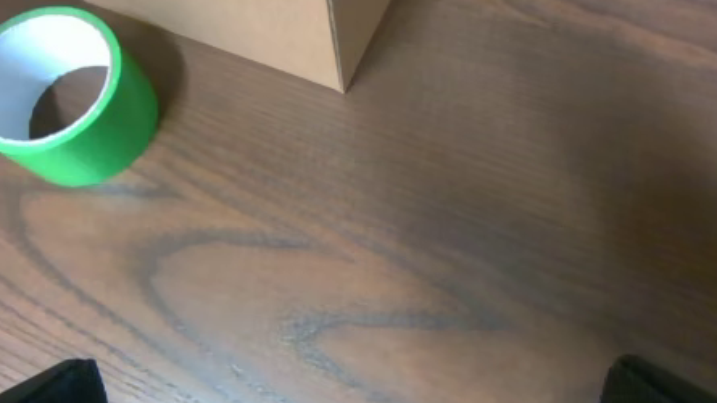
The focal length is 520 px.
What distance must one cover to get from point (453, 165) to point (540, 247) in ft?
0.21

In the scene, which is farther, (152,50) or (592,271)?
(152,50)

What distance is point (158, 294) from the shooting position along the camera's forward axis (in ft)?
0.92

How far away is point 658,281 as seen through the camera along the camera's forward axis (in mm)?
272

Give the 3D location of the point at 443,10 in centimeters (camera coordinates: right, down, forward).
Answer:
(5.4, -12.0, 33.0)

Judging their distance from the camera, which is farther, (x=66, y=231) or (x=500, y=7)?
(x=500, y=7)

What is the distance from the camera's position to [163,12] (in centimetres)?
31.3

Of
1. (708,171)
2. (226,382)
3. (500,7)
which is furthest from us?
(500,7)

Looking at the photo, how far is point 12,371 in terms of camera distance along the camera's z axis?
271 mm

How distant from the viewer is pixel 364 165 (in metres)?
0.30

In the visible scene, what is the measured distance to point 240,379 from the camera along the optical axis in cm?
26.5

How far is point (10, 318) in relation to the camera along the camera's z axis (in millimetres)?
280

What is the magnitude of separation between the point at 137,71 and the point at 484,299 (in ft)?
0.76

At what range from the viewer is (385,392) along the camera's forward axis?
0.26m

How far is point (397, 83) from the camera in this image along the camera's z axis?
12.41 inches

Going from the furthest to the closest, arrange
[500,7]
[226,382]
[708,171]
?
1. [500,7]
2. [708,171]
3. [226,382]

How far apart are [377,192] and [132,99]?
14.4 cm

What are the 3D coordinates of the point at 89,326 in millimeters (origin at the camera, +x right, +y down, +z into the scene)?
(-145, 67, 277)

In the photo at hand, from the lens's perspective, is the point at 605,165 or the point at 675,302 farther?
the point at 605,165

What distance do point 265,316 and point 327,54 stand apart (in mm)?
143

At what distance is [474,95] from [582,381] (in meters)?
0.17

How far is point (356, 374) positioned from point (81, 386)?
190 mm

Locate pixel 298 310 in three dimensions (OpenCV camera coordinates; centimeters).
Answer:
(-3.1, 5.7, 27.5)
